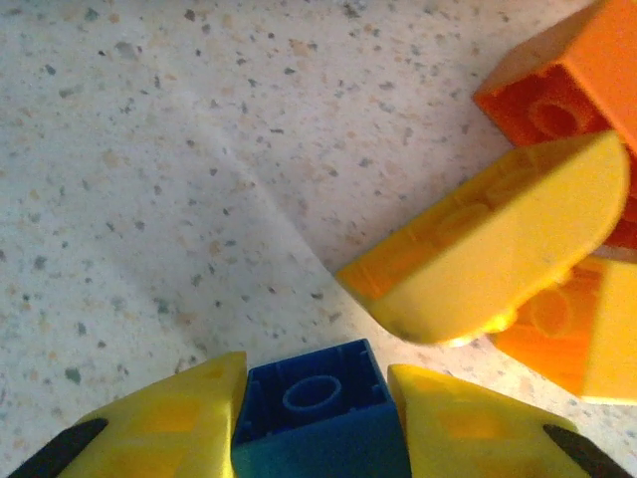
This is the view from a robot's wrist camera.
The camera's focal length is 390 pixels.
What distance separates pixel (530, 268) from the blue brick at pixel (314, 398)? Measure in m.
I get 0.052m.
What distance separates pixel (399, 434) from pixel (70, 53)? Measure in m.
I get 0.106m.
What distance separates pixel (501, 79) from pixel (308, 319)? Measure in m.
I get 0.079m.
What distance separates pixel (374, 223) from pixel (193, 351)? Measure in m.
I get 0.058m.
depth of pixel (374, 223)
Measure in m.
Pixel (374, 223) sits about 0.104m away.
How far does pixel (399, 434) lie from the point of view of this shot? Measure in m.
Around 0.065m.
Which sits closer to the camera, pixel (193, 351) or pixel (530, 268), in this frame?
Looks like pixel (530, 268).
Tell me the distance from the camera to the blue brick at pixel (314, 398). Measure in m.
About 0.082m.
